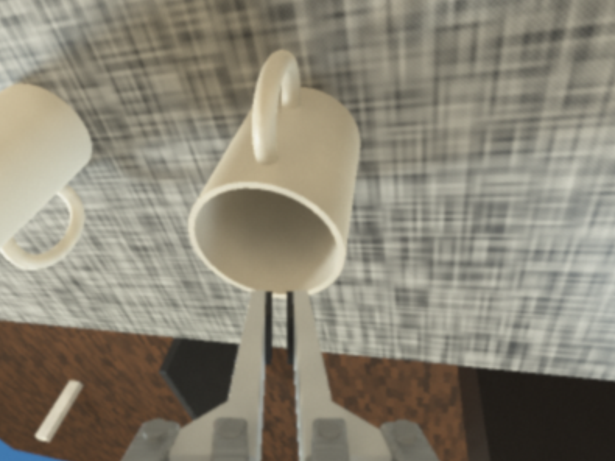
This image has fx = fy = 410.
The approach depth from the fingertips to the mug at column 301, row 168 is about 49 mm.
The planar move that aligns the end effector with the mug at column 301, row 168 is 9 mm right and 41 mm up.
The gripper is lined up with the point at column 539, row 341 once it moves 208 mm right and 122 mm down.
